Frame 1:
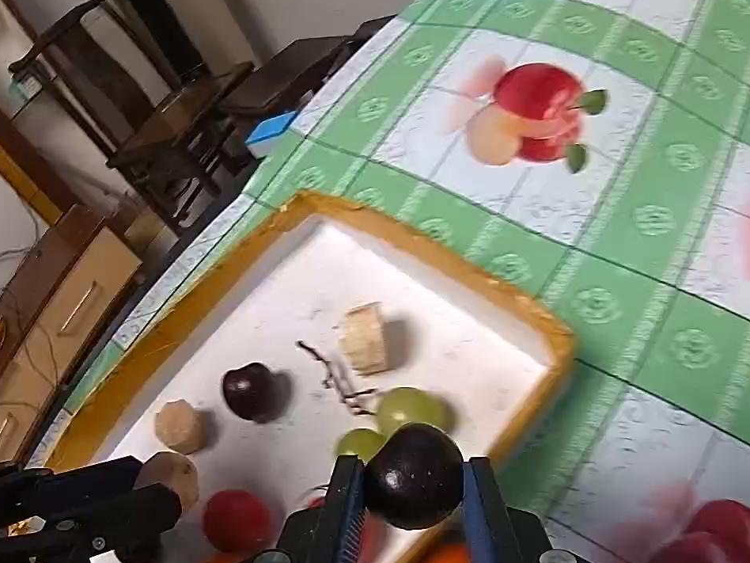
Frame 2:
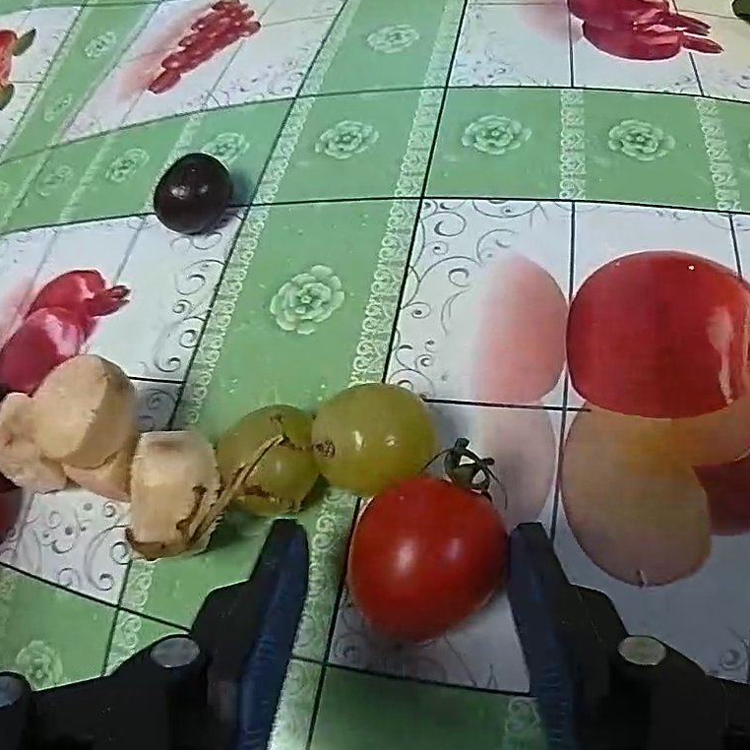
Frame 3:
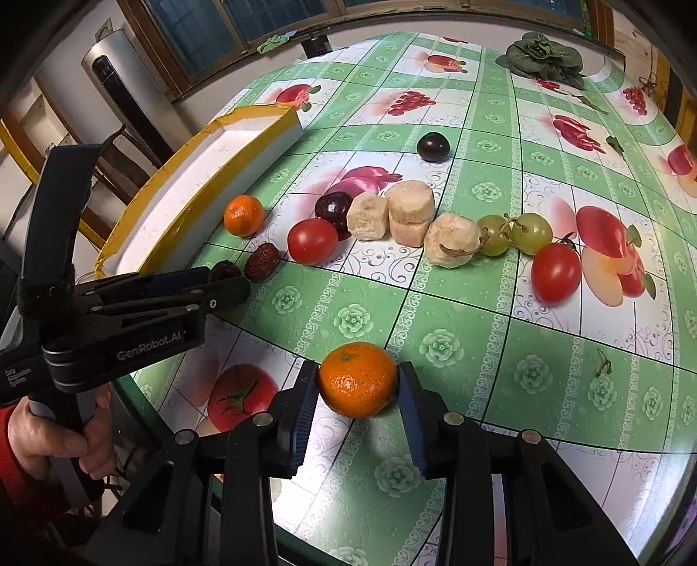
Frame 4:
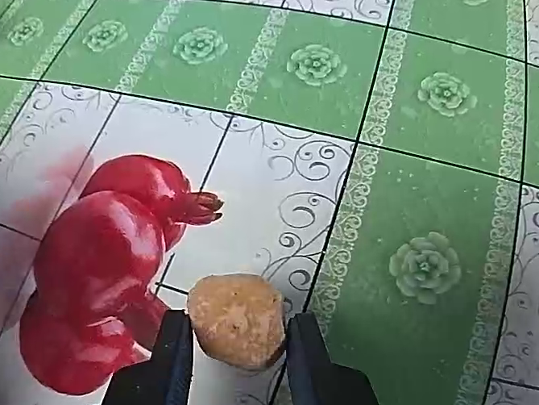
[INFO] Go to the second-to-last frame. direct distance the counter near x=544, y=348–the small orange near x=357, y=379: 10.1 centimetres
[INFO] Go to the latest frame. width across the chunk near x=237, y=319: 2.2 centimetres
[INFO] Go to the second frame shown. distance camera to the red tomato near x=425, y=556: 10.5 centimetres
